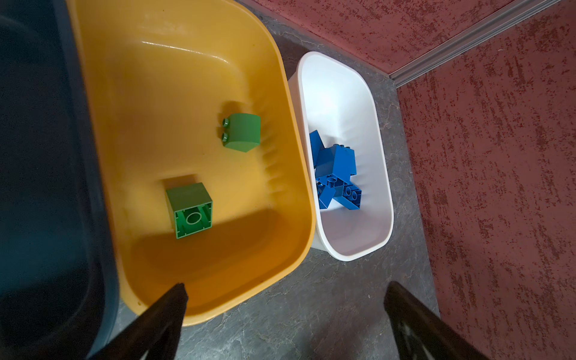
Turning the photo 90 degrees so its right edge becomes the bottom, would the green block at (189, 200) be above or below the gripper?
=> above
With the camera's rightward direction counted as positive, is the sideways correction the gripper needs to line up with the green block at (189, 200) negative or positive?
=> negative
